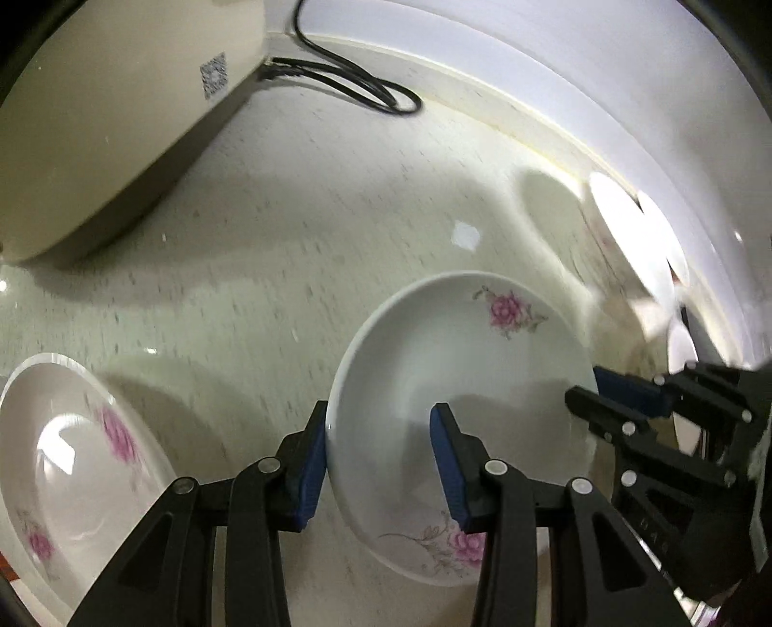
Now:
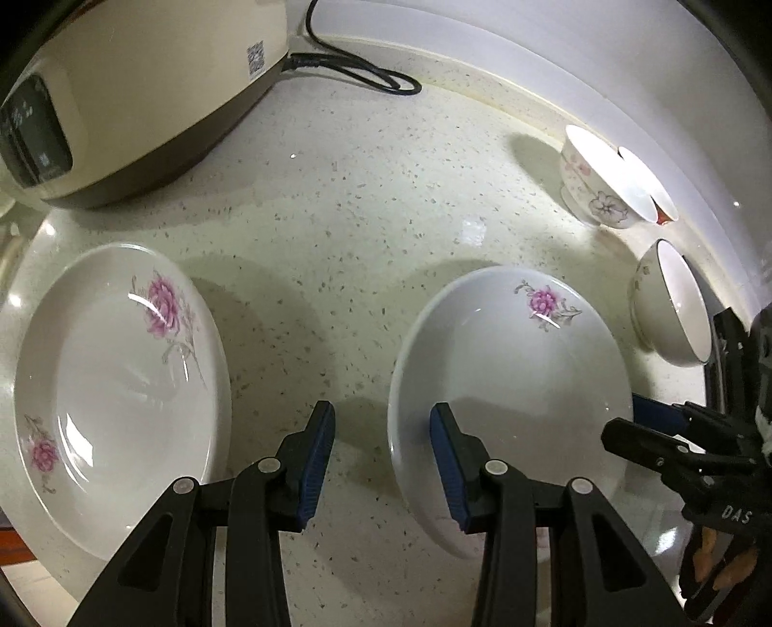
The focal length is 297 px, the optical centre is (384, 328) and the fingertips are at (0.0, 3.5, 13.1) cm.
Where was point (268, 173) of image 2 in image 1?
[228, 238]
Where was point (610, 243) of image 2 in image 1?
[618, 312]
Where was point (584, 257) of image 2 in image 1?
[589, 328]
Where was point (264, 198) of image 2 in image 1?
[222, 276]
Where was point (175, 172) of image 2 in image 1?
[128, 226]
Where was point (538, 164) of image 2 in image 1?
[551, 214]
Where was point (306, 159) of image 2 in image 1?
[275, 217]
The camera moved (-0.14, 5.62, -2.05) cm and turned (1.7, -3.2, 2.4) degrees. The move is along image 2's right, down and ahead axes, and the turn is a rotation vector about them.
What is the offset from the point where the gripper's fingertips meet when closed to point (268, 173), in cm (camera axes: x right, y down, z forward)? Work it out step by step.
Same point in image 1: (228, 238)
Lens distortion: too large to triangulate
Estimated depth ~ 15.1 cm
Right of the camera ~ -7.0 cm
Down from the camera ~ -9.4 cm
From the fingertips = (right, down, depth) - fingertips = (-7.0, -9.4, 15.1) - (0.0, 3.5, 13.1) = (-7.0, -12.9, 2.0) cm
Would closing now pinch that exact spot? no
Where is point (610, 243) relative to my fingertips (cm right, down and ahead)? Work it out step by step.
Same point in image 1: (618, 312)
Lens distortion: too large to triangulate
Estimated depth ~ 19.3 cm
Right of the camera ~ 19.6 cm
Down from the camera ~ -7.3 cm
From the fingertips = (right, down, depth) - fingertips = (19.6, -7.3, 19.3) - (0.0, 3.5, 13.1) = (19.6, -10.8, 6.2) cm
Would closing now pinch that exact spot? no
